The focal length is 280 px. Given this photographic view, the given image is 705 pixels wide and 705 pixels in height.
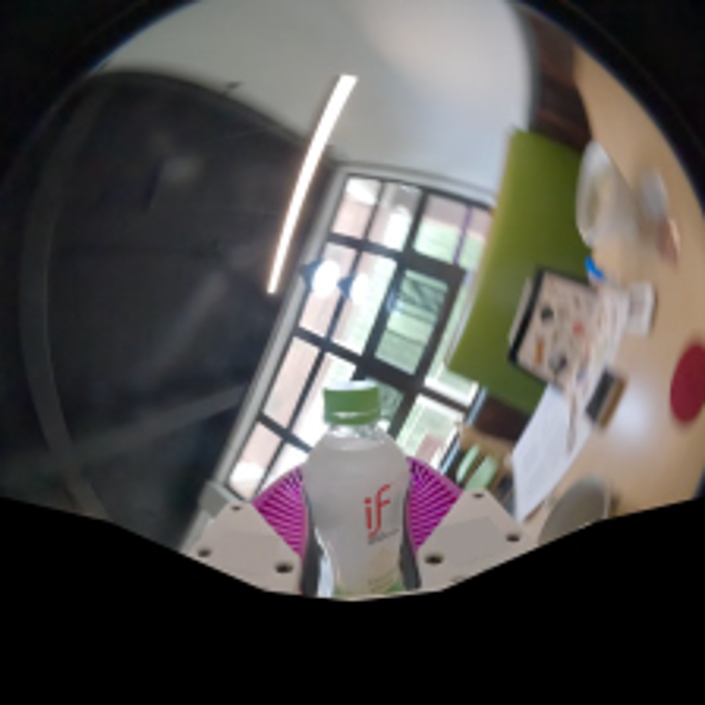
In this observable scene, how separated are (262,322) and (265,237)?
1.293 m

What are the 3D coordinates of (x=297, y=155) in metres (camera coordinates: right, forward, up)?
(-0.749, 2.971, 2.643)

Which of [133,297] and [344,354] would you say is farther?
[344,354]

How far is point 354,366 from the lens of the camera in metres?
3.898

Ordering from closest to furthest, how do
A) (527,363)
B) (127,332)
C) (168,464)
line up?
(527,363) → (127,332) → (168,464)

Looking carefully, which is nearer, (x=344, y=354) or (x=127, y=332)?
(x=127, y=332)

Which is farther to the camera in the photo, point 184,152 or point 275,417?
point 275,417

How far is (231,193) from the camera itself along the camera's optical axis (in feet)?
8.629

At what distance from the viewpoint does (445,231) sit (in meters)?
3.246

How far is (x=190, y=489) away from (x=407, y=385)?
4.035 m

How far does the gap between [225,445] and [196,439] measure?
0.696 metres

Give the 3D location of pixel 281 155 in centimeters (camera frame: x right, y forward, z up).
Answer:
(-92.8, 282.9, 255.1)

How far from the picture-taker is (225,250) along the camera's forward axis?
2970mm

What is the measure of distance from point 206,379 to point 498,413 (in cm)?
378.9

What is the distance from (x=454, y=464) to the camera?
3027mm

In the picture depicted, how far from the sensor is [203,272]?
9.372ft

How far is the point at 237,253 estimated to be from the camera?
3.146 metres

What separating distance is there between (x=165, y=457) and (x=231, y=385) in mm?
1569

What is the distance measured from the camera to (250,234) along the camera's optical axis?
10.312 ft

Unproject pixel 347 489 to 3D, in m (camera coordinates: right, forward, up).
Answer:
(-0.002, 0.100, -0.055)

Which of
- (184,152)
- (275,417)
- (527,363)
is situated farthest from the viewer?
(275,417)

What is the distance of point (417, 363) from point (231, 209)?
3051 millimetres

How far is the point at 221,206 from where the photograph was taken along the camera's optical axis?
262.8 centimetres
